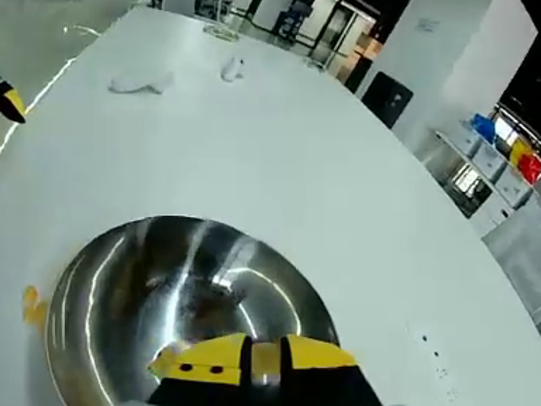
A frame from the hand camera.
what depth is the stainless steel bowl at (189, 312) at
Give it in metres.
0.206

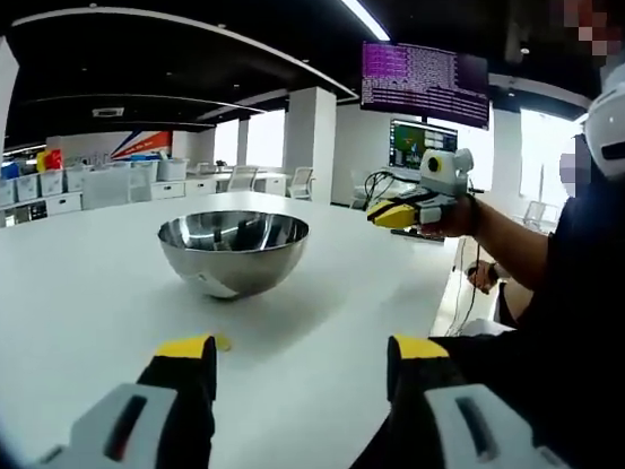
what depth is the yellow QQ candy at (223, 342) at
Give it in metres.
0.207

